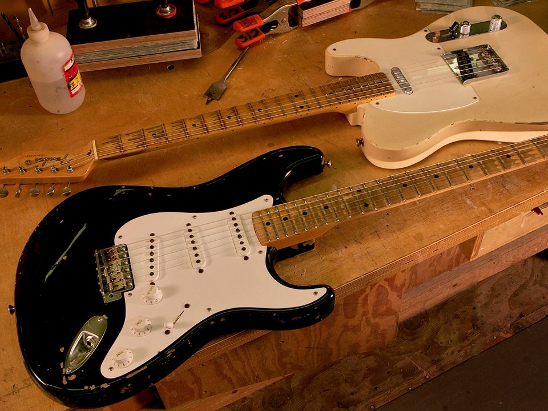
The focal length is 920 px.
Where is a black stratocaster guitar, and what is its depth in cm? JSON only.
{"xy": [214, 258], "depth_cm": 130.8}
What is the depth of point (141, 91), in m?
1.575
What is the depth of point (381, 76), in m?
1.512
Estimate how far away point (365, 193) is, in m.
1.378
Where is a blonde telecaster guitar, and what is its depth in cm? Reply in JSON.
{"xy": [378, 99], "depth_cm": 148.1}
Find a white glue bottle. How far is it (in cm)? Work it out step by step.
Pixel: (52, 69)
Edges: (28, 9), (69, 112)
Apparent size = √((69 − 28)² + (112 − 9)²) = 111 px
True size ≈ 17.6 cm
Depth = focal length × true size ÷ apparent size = 920 × 17.6 ÷ 111 = 145.9 cm
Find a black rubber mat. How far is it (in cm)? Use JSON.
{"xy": [540, 374], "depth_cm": 159.3}
